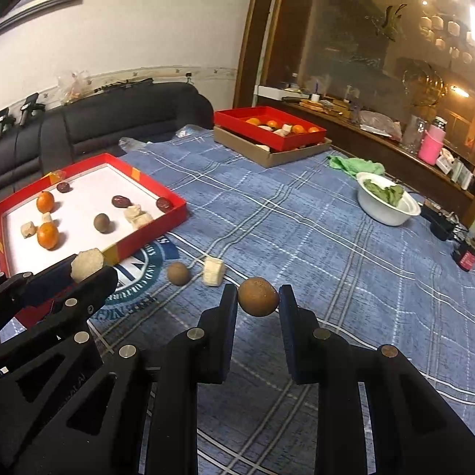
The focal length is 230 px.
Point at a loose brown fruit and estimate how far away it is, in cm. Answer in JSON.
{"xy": [179, 273], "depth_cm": 21.5}
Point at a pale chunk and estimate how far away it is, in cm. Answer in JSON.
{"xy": [213, 270], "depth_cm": 21.7}
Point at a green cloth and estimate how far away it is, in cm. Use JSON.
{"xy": [354, 164], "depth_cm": 54.5}
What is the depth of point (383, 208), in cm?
35.4
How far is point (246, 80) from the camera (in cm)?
124.4
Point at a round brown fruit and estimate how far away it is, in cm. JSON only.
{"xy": [258, 295], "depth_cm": 10.8}
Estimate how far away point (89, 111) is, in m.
0.793
